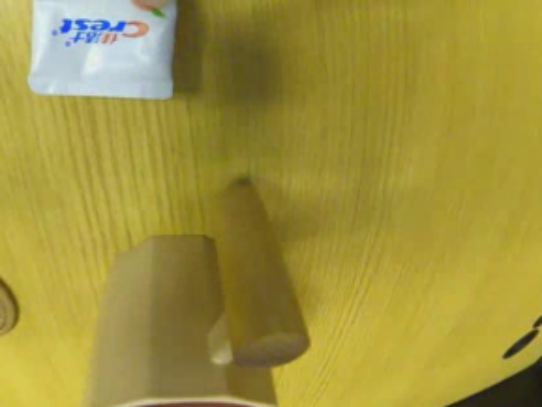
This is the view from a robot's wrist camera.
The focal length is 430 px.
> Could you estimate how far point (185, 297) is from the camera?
165 mm.
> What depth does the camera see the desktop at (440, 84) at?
205 mm.
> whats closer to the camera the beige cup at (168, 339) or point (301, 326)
Point (301, 326).
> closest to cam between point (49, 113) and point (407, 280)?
Point (49, 113).
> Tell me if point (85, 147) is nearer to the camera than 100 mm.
Nope.
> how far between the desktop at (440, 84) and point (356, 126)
56 mm.
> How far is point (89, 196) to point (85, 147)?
29 mm.
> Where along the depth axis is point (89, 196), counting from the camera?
186 mm.
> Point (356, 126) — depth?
203 mm.
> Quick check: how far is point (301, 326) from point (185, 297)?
63 mm.
